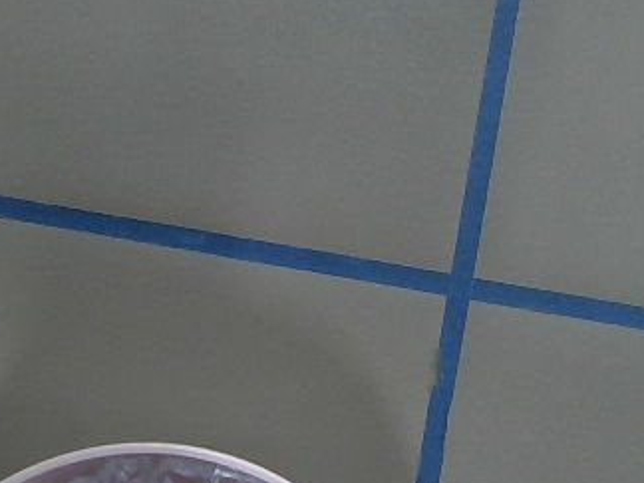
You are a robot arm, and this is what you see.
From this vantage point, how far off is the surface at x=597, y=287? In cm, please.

41.9 cm

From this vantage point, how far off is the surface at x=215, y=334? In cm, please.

41.3 cm

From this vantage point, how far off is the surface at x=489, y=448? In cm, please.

41.6 cm

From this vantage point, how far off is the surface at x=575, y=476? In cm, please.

41.7 cm

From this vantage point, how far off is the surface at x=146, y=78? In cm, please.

41.5 cm

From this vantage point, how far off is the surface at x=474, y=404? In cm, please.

41.6 cm

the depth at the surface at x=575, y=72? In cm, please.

42.2 cm

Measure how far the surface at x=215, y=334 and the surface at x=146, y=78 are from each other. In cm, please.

12.2 cm

